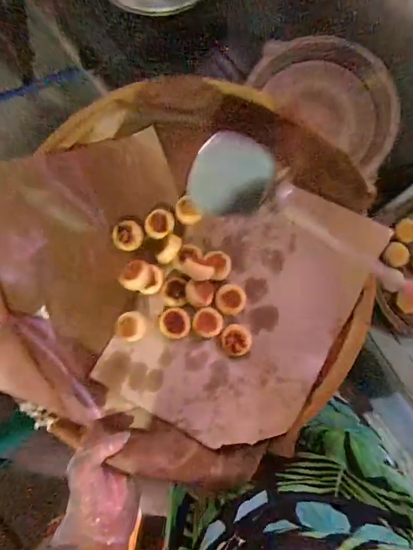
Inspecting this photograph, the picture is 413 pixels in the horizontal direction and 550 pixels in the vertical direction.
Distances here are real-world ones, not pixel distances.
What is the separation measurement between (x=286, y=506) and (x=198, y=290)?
0.263 meters

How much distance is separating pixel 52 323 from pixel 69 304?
3.4 centimetres

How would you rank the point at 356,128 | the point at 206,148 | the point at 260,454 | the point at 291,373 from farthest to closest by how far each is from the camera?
the point at 356,128 → the point at 291,373 → the point at 260,454 → the point at 206,148

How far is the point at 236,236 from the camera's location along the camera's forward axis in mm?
513

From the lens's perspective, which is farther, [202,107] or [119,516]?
[202,107]

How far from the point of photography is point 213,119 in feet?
1.735

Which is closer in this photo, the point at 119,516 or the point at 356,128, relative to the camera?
the point at 119,516

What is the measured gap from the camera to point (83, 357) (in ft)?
1.675

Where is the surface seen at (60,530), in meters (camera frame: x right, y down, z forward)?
(-0.162, 0.284, 0.410)

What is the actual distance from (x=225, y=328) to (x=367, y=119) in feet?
1.466

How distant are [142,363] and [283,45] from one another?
21.93 inches

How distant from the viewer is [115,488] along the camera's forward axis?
446 millimetres

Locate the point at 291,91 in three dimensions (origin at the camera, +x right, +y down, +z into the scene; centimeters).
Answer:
(14.7, -31.9, 64.0)

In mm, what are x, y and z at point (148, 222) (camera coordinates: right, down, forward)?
(-80, -72, 510)

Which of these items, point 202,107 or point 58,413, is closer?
point 58,413

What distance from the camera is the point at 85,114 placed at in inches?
19.60

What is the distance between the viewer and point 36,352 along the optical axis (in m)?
0.480

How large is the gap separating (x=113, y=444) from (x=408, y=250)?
543mm

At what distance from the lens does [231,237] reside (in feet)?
1.682

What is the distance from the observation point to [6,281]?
1.537 feet

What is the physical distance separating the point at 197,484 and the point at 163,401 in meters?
0.106

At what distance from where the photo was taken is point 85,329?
0.523 metres

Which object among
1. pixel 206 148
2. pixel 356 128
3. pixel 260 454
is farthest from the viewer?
pixel 356 128
